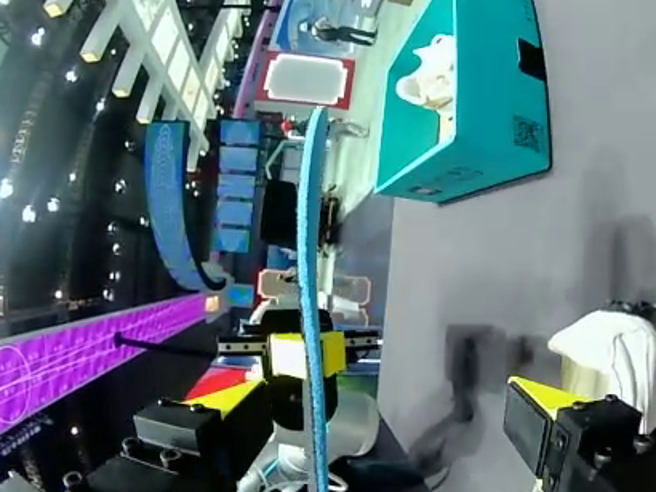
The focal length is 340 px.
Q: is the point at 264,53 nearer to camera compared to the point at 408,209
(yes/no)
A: no
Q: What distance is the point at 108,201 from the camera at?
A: 236.8 in
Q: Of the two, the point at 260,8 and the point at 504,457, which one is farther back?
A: the point at 260,8
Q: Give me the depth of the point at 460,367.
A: 20.7 in
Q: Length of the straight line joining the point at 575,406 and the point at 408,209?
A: 33.8 in
